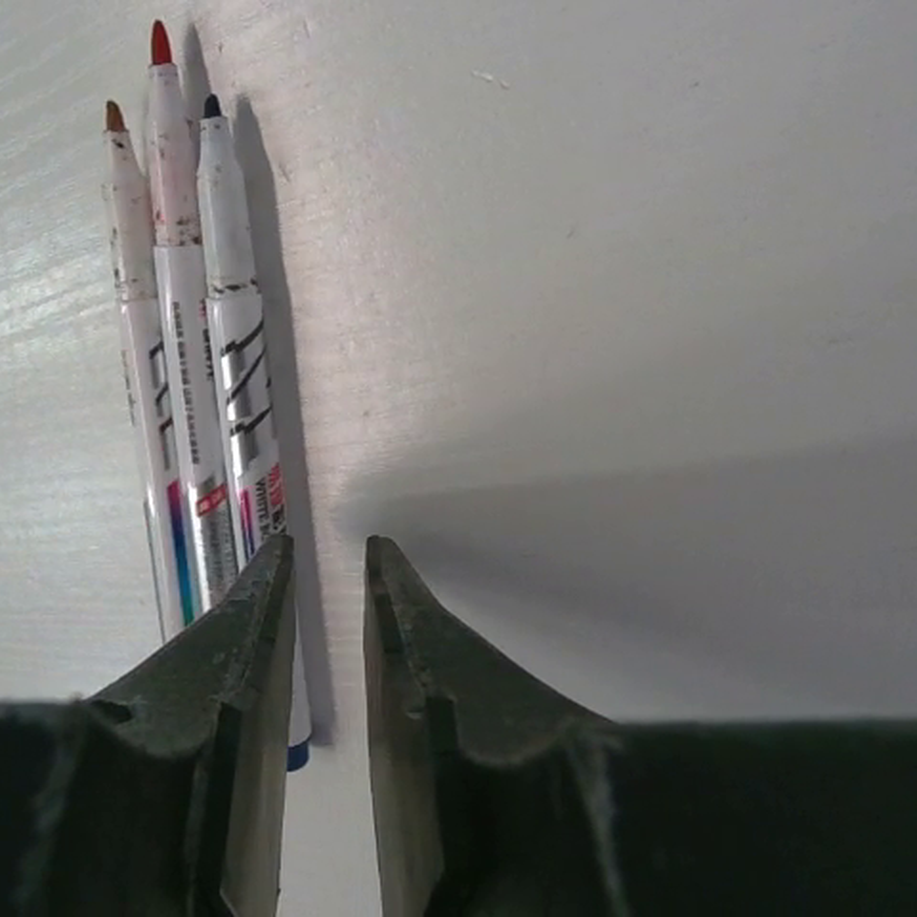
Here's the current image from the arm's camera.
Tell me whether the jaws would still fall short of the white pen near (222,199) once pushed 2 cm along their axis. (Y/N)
Y
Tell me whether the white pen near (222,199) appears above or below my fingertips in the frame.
Above
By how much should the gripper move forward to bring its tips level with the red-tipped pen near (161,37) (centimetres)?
6.0 cm
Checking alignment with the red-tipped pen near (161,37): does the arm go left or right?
Left
